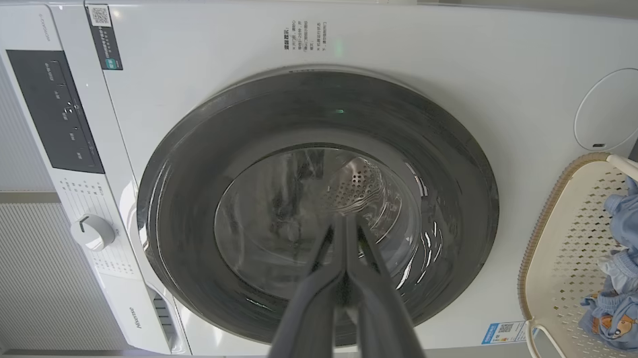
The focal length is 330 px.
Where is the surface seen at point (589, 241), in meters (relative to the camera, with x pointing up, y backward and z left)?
(-0.089, -0.436, -0.382)

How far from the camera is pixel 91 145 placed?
401 millimetres

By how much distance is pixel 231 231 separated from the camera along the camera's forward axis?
46.9 centimetres

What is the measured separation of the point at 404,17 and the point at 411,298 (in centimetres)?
39.8

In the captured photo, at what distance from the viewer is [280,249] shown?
1.719 ft

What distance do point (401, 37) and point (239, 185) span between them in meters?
0.260

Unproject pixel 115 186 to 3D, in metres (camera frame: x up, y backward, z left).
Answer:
(-0.010, -0.429, 0.259)

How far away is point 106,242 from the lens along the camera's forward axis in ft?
1.540

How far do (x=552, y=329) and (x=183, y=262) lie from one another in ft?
1.709

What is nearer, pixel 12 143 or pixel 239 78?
pixel 239 78

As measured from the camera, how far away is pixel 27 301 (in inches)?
65.58

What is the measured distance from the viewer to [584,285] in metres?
0.461

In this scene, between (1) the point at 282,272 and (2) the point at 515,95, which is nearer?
(2) the point at 515,95

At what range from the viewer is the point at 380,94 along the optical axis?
330 mm

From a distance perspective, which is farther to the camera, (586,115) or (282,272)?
(282,272)

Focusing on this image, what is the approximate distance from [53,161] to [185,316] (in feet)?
1.020

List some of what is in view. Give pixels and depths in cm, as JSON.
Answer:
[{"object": "dark control panel", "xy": [57, 109], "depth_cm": 38.1}]

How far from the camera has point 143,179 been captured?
374 millimetres
